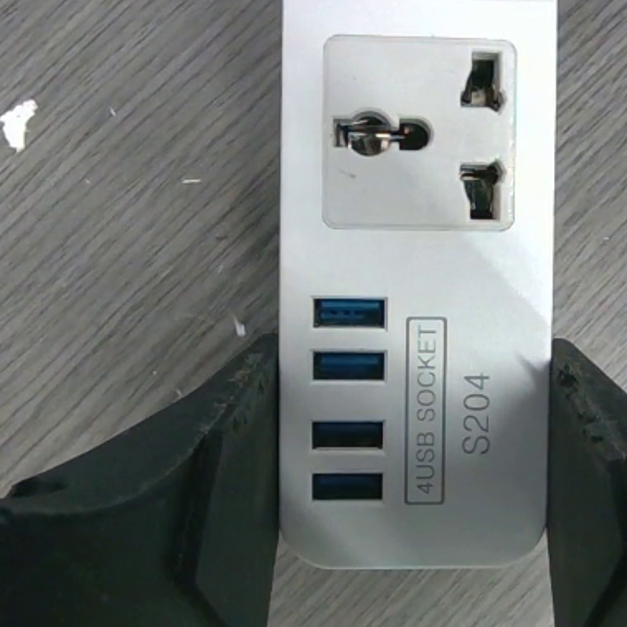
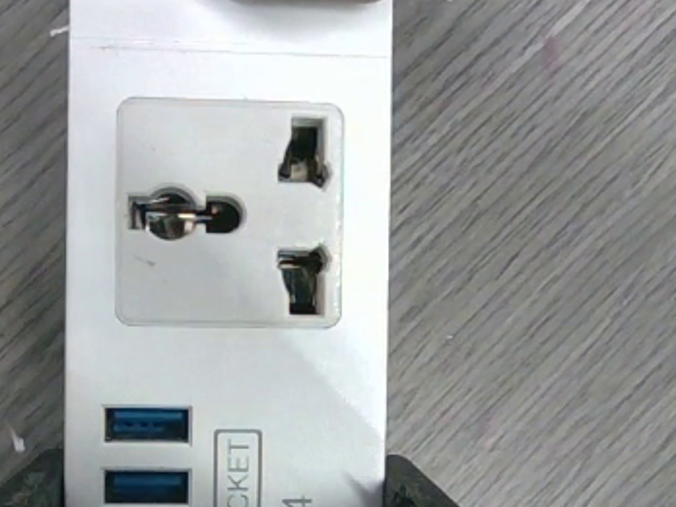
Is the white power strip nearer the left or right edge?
left
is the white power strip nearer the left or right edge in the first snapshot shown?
right
